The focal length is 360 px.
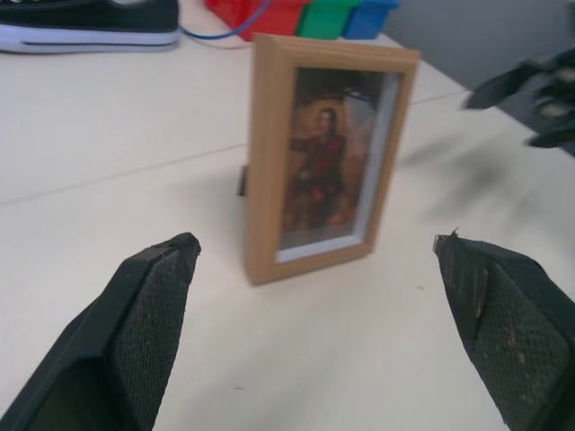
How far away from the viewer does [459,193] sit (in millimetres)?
423

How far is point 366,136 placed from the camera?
255 mm

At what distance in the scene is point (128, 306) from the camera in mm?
64

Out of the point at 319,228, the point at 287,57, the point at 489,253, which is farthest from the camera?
the point at 319,228

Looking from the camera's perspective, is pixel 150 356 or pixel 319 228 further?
pixel 319 228

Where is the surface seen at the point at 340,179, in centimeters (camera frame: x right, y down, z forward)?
(3.9, -2.8, 26.2)

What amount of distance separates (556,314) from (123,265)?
0.276ft

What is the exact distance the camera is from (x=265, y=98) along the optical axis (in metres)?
0.20

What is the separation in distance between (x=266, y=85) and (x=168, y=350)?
161mm

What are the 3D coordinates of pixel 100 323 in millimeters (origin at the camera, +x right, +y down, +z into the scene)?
(-32, 19, 61)

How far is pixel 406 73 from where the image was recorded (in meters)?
0.24

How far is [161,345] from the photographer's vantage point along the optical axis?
0.08 meters

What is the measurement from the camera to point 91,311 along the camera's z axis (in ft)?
0.21

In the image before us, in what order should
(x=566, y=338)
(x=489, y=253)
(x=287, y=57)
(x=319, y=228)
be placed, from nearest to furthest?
(x=566, y=338), (x=489, y=253), (x=287, y=57), (x=319, y=228)

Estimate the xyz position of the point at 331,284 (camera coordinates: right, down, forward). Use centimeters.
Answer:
(3.6, 5.4, 28.5)

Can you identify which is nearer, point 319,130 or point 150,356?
point 150,356

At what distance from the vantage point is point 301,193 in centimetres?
24.9

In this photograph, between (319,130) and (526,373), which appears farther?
(319,130)

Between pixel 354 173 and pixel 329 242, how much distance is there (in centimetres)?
5.9

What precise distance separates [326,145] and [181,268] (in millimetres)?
170

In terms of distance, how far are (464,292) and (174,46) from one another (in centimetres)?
53.3

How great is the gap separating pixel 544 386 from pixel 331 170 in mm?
204

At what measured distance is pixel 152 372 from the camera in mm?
71
